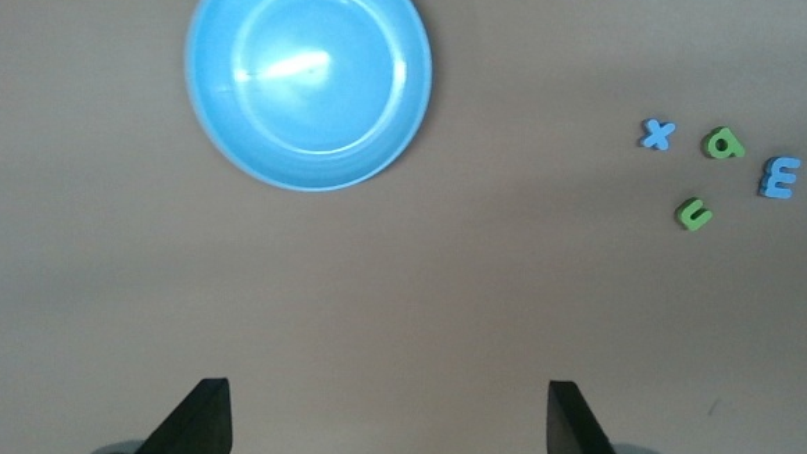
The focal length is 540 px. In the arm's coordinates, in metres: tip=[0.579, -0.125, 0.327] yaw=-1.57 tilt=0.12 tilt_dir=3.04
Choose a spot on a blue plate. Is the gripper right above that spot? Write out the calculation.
Blue plate: at (309, 49)
Where the gripper would land: (415, 199)
Offset right in the image: about -0.087 m
Offset up in the image: about 0.133 m
Image right, in the arm's axes = (cos(yaw), sin(yaw)) = (cos(-1.57), sin(-1.57)) = (0.001, -1.000)
Image up, in the arm's axes = (-sin(yaw), cos(yaw)) = (1.000, 0.001)
Move = offset right * image right + offset up * image up = -0.087 * (0.001, -1.000) + 0.133 * (1.000, 0.001) = (0.133, 0.087) m
New position = tip + move = (0.579, -0.125) + (0.133, 0.087) = (0.712, -0.038) m
Length of the move = sqrt(0.133^2 + 0.087^2) = 0.159 m
Lined up (within 0.02 m)? 0.159 >= 0.02, so no
